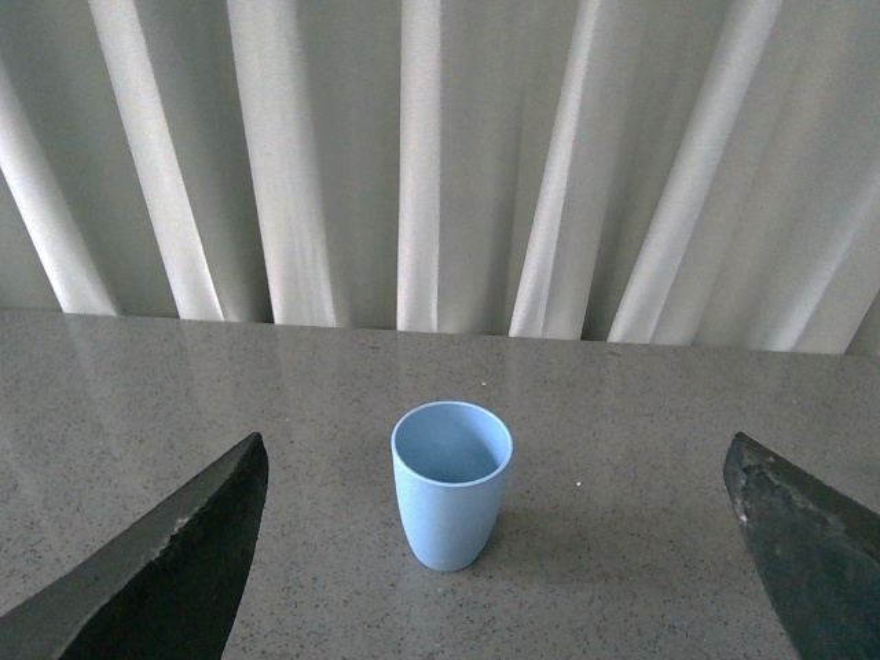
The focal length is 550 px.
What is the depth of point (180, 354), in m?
0.619
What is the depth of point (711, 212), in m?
0.559
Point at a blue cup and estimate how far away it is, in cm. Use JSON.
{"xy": [450, 486], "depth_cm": 32.3}
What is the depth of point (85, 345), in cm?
63.3
